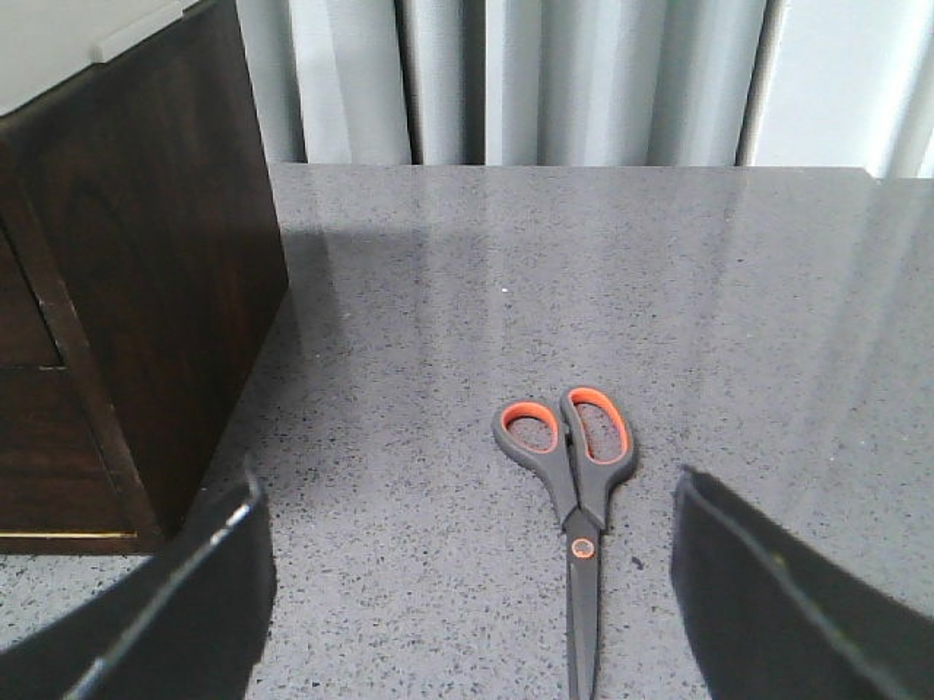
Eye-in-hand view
1. The drawer near 56,492, relative to the gripper: left side or right side?
left
2. Does the scissors near 578,480 lie left or right of the jaws?
The scissors near 578,480? right.
3. how far ahead along the gripper direction is the scissors near 578,480
0.220 metres from the fingertips.
